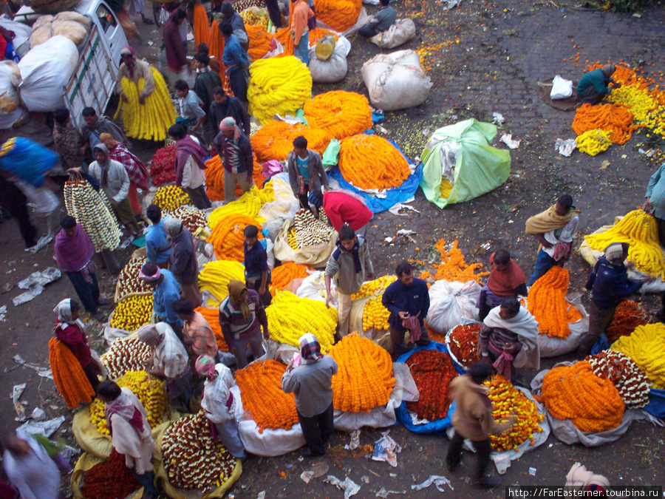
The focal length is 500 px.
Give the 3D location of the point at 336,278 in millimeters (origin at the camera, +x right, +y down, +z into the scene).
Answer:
(43, 303, 5281)

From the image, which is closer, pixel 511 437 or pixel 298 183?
pixel 511 437

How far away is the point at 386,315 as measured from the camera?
5465 millimetres

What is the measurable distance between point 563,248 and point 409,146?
3.63 m

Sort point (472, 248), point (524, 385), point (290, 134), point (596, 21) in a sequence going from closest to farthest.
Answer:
point (524, 385) → point (472, 248) → point (290, 134) → point (596, 21)

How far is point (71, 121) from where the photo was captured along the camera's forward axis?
7.30 metres

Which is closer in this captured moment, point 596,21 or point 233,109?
point 233,109

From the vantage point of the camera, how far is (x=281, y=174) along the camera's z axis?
765cm

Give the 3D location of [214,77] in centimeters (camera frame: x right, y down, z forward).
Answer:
(-189, -277, 805)

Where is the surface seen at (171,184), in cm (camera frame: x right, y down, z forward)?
(-248, -100, 774)

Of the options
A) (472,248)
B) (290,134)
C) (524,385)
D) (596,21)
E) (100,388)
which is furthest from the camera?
(596,21)

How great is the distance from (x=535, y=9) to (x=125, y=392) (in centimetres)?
1123

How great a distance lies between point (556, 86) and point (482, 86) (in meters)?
1.29

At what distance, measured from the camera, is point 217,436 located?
181 inches

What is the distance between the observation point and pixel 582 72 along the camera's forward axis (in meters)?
9.26

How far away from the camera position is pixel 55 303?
21.8 ft

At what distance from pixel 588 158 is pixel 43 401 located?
318 inches

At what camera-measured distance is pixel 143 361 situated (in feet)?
17.2

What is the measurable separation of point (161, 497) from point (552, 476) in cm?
351

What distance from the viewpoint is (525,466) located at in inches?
177

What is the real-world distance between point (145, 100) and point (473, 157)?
5.45m

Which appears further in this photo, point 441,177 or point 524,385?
point 441,177

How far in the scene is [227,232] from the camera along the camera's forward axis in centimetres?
668
